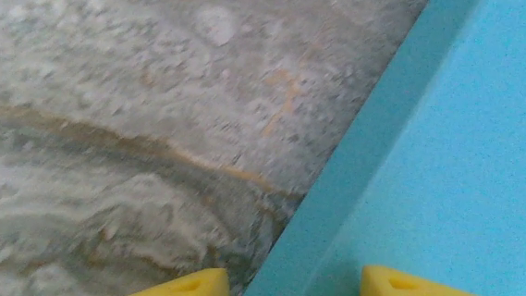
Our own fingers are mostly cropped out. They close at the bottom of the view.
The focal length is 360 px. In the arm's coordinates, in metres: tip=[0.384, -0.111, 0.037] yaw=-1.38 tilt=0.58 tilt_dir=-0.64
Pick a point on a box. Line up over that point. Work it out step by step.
Box: pixel (468, 113)
Where the gripper would land: (292, 286)
Error right in the image ≈ 0.054 m
Error up in the image ≈ 0.044 m
Image right, in the arm's axes = (cos(yaw), sin(yaw)) = (cos(-1.38), sin(-1.38)) = (0.190, -0.982)
Image up, in the arm's axes = (-sin(yaw), cos(yaw)) = (0.982, 0.190)
Move = error right · image right + error up · image up = 0.054 · (0.190, -0.982) + 0.044 · (0.982, 0.190) = (0.053, -0.045) m
Goal = tip + move = (0.384, -0.111) + (0.053, -0.045) = (0.437, -0.156) m
Length of the move = √(0.053² + (-0.045)²) = 0.070 m
Lined up before moving (within 0.02 m)? 0.070 ≥ 0.02, so no
